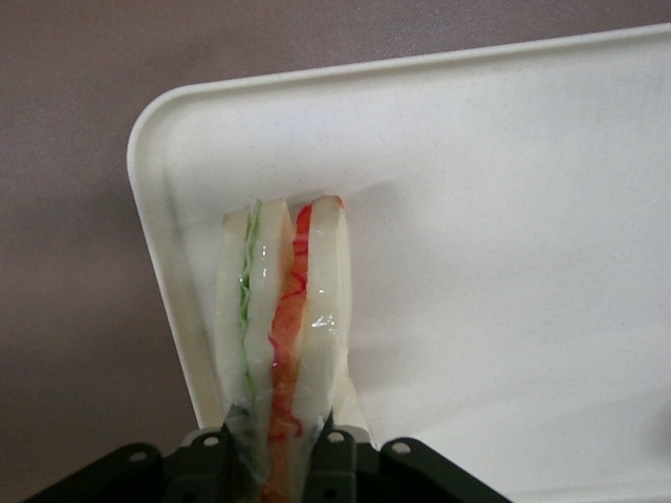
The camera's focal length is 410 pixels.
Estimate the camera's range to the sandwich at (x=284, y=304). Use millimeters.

140

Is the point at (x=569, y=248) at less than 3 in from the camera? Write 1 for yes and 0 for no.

0

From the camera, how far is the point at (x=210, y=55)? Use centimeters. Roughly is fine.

17

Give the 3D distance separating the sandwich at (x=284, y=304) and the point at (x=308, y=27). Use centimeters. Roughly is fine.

11

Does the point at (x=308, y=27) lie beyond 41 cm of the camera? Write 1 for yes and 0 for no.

0

